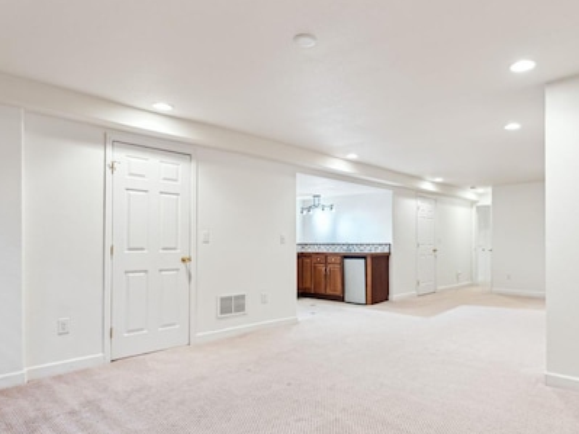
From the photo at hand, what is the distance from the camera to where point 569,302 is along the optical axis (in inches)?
101

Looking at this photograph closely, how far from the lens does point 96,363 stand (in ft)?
12.1

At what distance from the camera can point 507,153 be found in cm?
520

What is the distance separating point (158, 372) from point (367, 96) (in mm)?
2872

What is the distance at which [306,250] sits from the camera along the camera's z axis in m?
8.70

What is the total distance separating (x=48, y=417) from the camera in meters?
2.58

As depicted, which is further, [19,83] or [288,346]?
[288,346]

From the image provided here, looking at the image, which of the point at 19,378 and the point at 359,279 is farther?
the point at 359,279

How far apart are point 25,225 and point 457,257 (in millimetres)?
8259

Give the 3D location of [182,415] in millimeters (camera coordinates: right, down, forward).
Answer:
(-646, 1230, 2485)

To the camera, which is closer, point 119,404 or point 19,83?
point 119,404

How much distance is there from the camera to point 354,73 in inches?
116

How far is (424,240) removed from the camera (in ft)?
26.3

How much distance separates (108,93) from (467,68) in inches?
111

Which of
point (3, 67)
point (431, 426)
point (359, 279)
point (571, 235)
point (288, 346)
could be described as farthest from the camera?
point (359, 279)

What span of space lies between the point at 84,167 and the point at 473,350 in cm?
393

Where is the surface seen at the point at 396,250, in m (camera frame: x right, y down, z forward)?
(2.05, 0.64, 7.35)

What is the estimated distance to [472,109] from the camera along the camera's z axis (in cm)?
361

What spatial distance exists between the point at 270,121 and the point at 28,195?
2133mm

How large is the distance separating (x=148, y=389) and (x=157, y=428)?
727mm

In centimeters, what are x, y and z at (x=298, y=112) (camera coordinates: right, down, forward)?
(11, -95, 387)

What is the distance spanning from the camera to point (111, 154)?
3968mm

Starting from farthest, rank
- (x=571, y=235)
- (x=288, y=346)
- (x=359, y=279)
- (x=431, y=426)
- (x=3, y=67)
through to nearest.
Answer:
(x=359, y=279) > (x=288, y=346) > (x=3, y=67) > (x=571, y=235) > (x=431, y=426)
